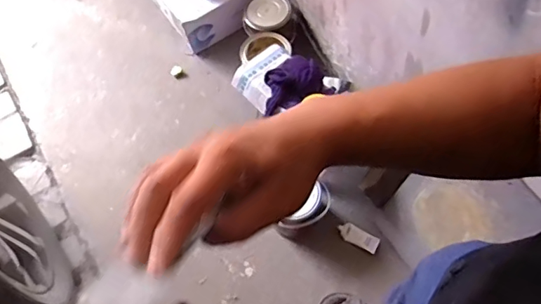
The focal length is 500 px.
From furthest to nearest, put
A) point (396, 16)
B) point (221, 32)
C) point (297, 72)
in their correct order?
1. point (221, 32)
2. point (297, 72)
3. point (396, 16)

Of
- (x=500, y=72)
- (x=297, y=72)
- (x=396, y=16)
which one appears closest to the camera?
(x=500, y=72)

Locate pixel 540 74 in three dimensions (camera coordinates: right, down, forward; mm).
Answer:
(199, -57, 357)

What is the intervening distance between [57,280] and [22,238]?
0.145 m

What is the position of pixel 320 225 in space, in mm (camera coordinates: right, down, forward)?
(145, 213, 1433)

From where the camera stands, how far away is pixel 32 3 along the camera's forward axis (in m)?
2.000

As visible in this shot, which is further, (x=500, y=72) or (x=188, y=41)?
(x=188, y=41)

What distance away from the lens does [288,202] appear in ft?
1.058

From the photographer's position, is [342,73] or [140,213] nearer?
[140,213]

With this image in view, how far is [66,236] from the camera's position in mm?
1536

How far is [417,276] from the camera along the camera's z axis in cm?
71.7

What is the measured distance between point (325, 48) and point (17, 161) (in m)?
1.057

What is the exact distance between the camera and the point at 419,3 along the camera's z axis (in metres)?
1.037

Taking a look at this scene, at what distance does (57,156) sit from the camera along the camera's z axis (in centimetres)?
164.6

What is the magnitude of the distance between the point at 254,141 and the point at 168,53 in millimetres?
1533

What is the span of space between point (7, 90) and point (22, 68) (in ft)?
0.330

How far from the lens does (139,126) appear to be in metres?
1.666

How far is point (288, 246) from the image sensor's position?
1404mm

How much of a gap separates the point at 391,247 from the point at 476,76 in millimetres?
1110

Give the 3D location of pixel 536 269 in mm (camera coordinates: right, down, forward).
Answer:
(172, 76, 314)

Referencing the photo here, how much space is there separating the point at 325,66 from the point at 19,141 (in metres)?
1.047

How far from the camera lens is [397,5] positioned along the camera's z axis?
1.121m

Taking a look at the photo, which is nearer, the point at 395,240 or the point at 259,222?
the point at 259,222
